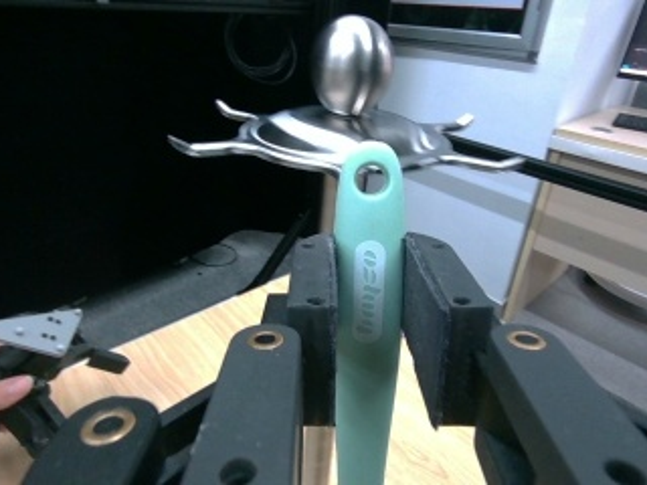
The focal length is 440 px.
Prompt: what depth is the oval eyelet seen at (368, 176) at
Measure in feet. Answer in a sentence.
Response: The oval eyelet seen at (368, 176) has a depth from the camera of 0.3 feet.

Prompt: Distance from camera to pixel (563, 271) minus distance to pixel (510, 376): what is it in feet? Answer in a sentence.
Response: Taking pixel (510, 376) as the reference, pixel (563, 271) is farther away by 6.1 feet.

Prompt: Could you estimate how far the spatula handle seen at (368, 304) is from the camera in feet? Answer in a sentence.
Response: The distance from the camera to the spatula handle seen at (368, 304) comes out to 0.3 feet.

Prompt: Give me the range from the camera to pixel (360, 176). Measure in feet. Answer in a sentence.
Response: Pixel (360, 176) has a depth from the camera of 0.3 feet.

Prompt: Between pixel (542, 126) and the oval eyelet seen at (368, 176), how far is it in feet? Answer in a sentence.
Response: The vector from the oval eyelet seen at (368, 176) to pixel (542, 126) has a length of 4.7 feet.

